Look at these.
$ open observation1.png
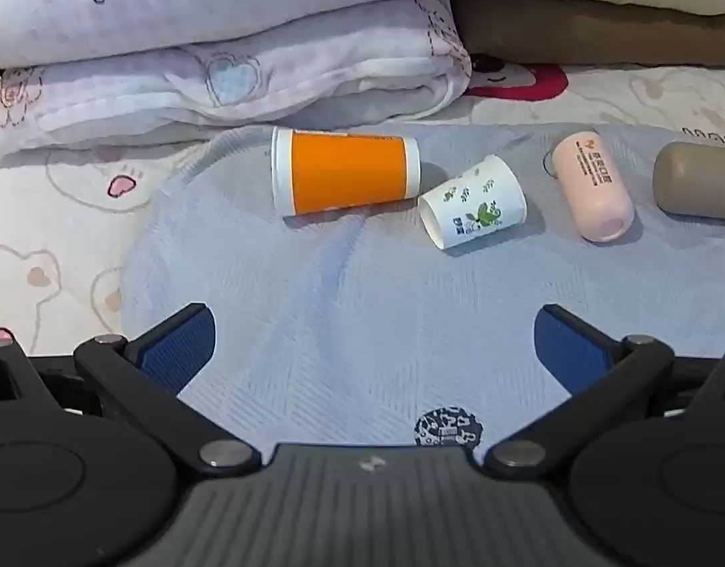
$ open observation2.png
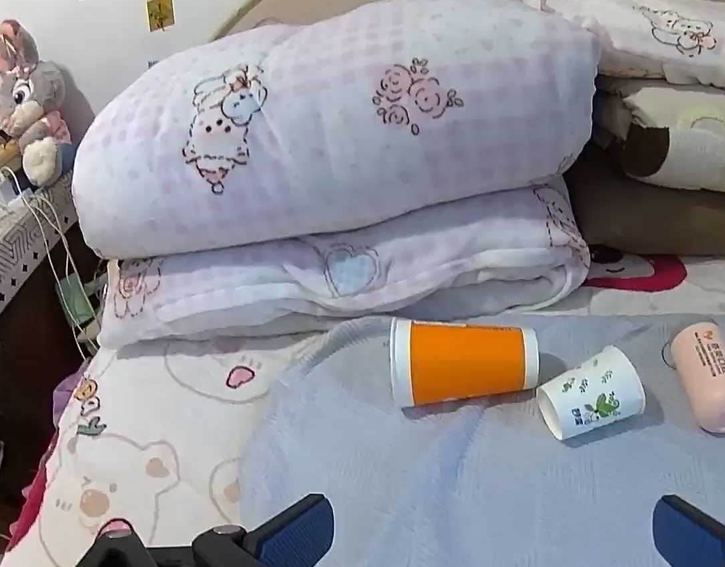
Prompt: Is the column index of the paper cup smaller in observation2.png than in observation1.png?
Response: no

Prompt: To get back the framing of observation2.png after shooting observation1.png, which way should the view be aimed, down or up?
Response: up

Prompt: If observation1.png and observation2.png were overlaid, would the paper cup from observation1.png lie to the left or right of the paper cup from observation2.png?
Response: left

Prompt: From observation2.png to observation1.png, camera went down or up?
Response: down

